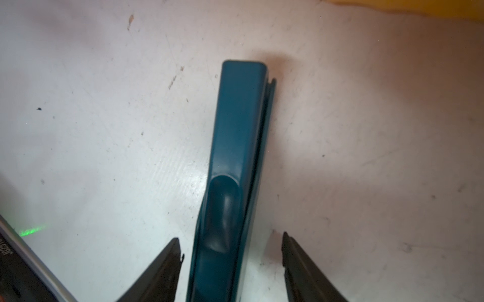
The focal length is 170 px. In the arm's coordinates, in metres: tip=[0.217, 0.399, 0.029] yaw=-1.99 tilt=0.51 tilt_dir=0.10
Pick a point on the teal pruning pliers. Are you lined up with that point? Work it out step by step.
Teal pruning pliers: at (241, 131)
Where the gripper would land: (237, 247)
Gap right in the picture ≈ 0.005 m
Gap up in the picture ≈ 0.059 m
Picture right, in the arm's axes = (cos(yaw), sin(yaw)) = (cos(-1.99), sin(-1.99)) = (-0.407, -0.913)
Picture up, in the arm's axes = (-sin(yaw), cos(yaw)) = (0.913, -0.407)
Move = gap right · picture right + gap up · picture up = 0.005 · (-0.407, -0.913) + 0.059 · (0.913, -0.407) = (0.052, -0.029) m
New position = tip + move = (0.217, 0.399) + (0.052, -0.029) = (0.269, 0.370) m
Length of the move = √(0.052² + (-0.029)²) = 0.060 m
Lined up (within 0.02 m)? 0.060 ≥ 0.02, so no
